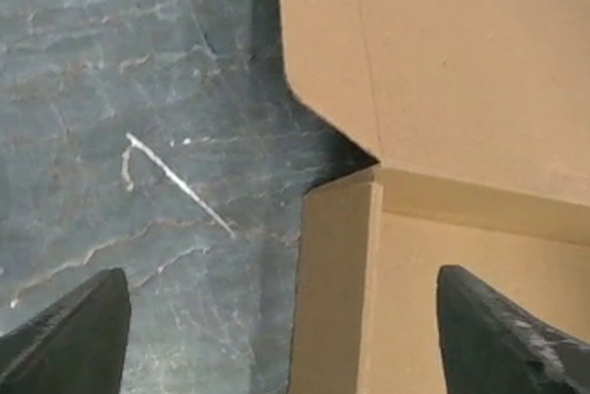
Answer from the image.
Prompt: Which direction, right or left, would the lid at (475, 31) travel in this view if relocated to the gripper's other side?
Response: Left

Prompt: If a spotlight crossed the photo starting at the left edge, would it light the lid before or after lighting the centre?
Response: After

